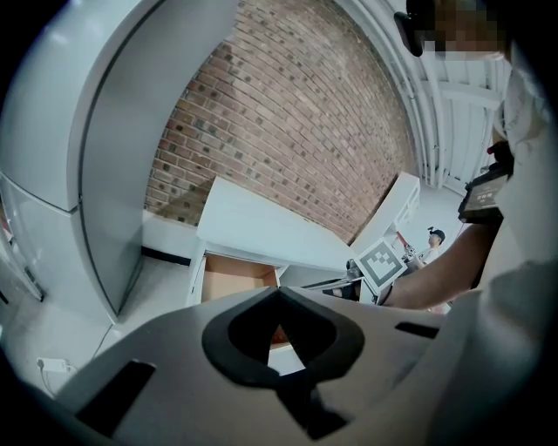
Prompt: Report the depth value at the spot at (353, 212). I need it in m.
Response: Estimated at 1.426 meters.

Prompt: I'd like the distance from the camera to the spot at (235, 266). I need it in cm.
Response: Around 45.6 centimeters.

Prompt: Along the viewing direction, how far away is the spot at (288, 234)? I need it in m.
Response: Roughly 0.578 meters.

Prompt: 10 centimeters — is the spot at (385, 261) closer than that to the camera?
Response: No

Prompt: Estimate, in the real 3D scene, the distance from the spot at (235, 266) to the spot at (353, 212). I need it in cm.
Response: They're about 144.6 centimeters apart.

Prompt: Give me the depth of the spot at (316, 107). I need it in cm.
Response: The camera is 70.8 centimeters from the spot at (316, 107).

